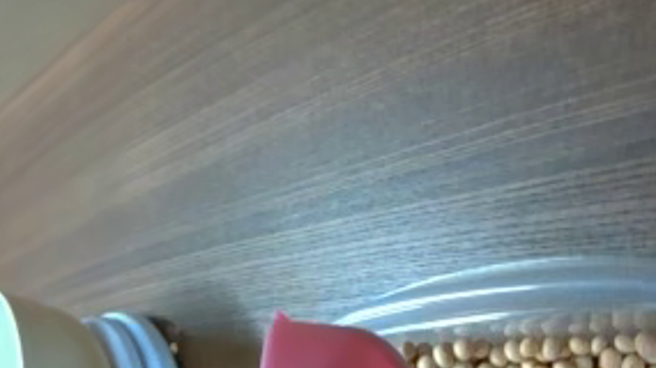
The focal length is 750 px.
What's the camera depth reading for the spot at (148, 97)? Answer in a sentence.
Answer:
The distance from the camera to the spot at (148, 97) comes out to 54 cm.
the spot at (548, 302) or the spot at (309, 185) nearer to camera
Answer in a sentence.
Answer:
Of the spot at (309, 185) and the spot at (548, 302), the one nearer the lens is the spot at (548, 302).
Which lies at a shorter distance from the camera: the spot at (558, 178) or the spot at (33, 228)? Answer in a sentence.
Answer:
Looking at the spot at (558, 178) and the spot at (33, 228), what sits nearer the lens is the spot at (558, 178).
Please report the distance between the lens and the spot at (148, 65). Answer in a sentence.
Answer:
The camera is separated from the spot at (148, 65) by 55 cm.
